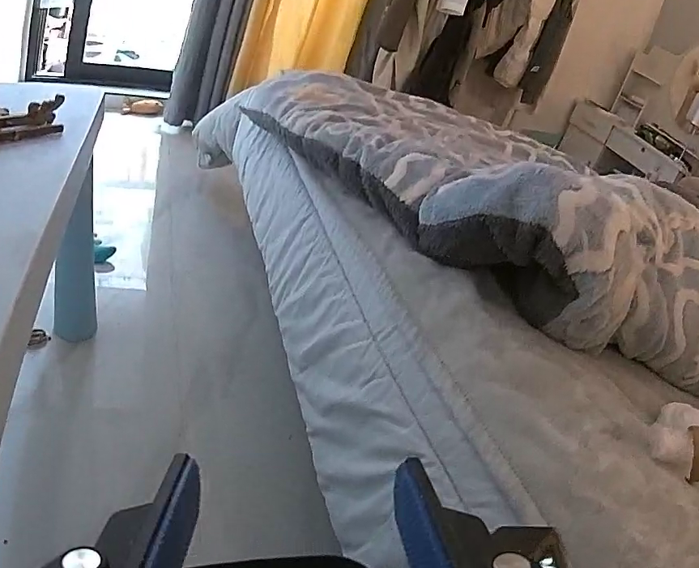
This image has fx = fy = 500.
(1) Tell me which of point (x=531, y=447) and point (x=57, y=177) sits nearer to the lens.
Solution: Point (x=531, y=447).
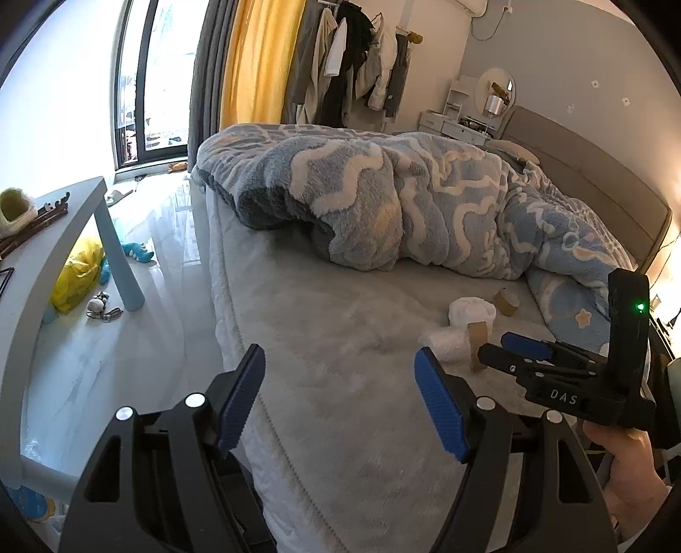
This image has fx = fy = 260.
(2) Tell me which of point (x=380, y=310) and point (x=449, y=458) sits nearer to the lens.
Solution: Point (x=449, y=458).
